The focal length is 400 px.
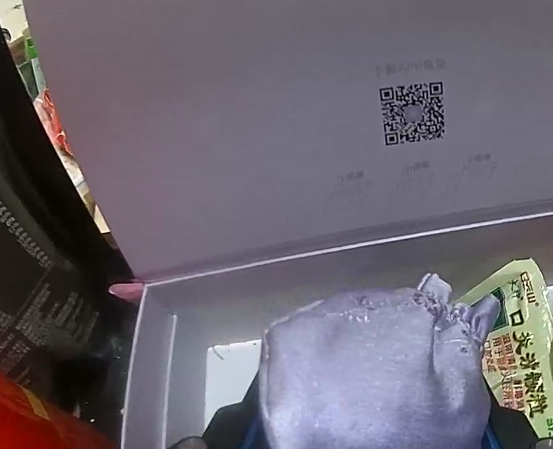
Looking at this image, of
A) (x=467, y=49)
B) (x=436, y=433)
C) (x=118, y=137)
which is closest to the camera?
(x=436, y=433)

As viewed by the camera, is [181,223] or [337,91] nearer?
[337,91]

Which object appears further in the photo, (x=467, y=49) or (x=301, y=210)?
(x=301, y=210)

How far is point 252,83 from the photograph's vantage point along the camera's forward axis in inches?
4.20

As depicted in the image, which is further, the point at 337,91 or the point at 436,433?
the point at 337,91

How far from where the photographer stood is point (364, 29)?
0.095 m

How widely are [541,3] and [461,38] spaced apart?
28 mm

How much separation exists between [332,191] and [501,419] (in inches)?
3.28

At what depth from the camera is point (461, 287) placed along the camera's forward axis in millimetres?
146

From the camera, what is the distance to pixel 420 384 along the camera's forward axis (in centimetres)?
8.0

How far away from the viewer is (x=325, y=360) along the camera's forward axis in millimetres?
88

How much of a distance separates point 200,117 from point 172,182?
0.025m

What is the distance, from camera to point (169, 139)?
0.387ft

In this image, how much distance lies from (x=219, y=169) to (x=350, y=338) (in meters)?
0.065

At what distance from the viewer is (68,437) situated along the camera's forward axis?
0.411 feet

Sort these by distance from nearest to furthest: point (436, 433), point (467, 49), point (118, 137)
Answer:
1. point (436, 433)
2. point (467, 49)
3. point (118, 137)

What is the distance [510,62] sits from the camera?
0.307 ft

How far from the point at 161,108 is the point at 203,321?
0.093 meters

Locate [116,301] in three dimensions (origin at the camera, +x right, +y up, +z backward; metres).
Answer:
(-0.086, -0.037, -0.195)

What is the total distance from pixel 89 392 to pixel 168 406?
7.8 cm

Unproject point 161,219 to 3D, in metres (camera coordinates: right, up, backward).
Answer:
(-0.040, 0.003, -0.134)

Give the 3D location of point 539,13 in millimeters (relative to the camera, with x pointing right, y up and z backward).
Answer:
(70, 65, -83)

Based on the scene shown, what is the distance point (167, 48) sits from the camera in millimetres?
102
